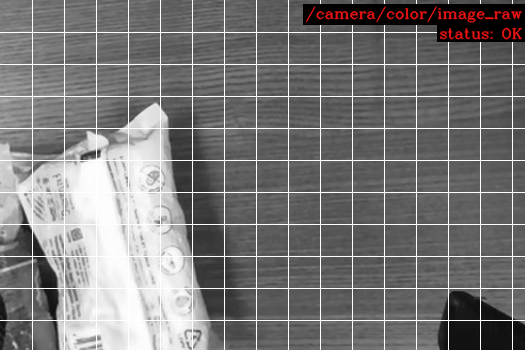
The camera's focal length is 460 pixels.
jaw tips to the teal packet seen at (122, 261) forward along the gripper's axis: 93 millimetres
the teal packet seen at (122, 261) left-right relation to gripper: left
